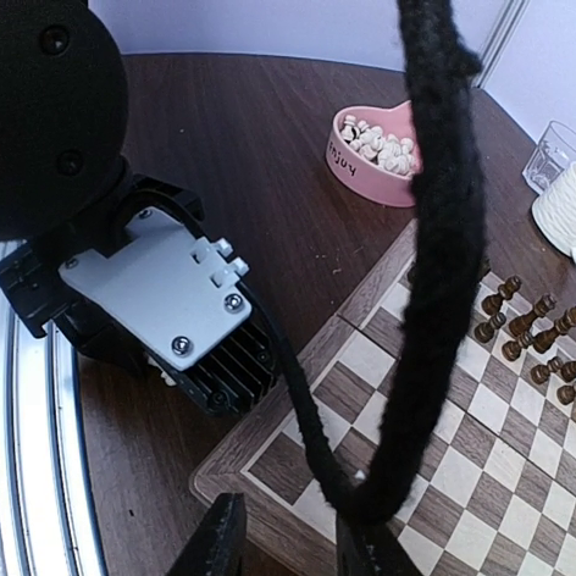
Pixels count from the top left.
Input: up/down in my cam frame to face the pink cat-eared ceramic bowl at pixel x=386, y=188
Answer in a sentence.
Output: Go up to aim at the pink cat-eared ceramic bowl.
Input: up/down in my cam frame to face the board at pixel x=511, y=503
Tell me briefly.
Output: Go down to aim at the board.
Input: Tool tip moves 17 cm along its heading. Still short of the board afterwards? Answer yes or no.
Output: No.
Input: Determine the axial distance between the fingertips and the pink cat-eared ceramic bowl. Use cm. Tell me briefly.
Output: It's 32.1 cm.
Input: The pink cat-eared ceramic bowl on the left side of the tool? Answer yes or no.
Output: No.
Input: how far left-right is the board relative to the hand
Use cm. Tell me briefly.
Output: Something like 14.7 cm to the right.
